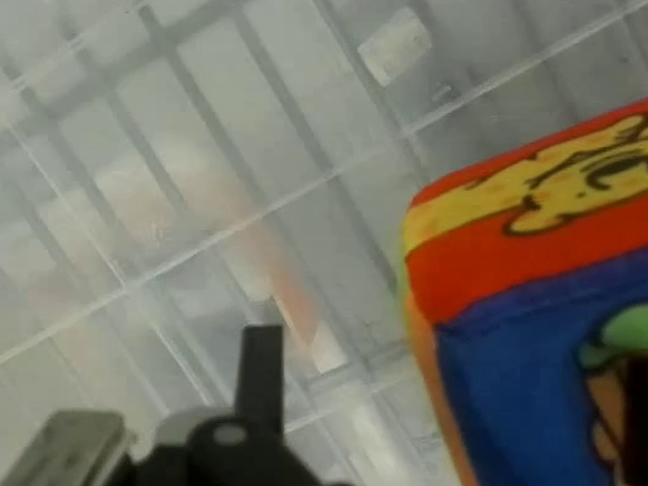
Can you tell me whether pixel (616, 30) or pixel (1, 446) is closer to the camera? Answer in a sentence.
The nearer to the camera, of pixel (616, 30) and pixel (1, 446), is pixel (616, 30).
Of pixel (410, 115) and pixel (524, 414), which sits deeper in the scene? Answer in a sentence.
Of the two, pixel (410, 115) and pixel (524, 414), the farther is pixel (410, 115).
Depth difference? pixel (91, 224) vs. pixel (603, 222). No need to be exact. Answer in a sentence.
The offset in depth of pixel (91, 224) relative to pixel (603, 222) is 89 millimeters.
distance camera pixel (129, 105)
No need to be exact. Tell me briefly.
Pixel (129, 105) appears at a camera distance of 231 millimeters.
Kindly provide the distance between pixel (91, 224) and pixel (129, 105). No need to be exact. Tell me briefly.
Between pixel (91, 224) and pixel (129, 105), the distance is 36 millimeters.
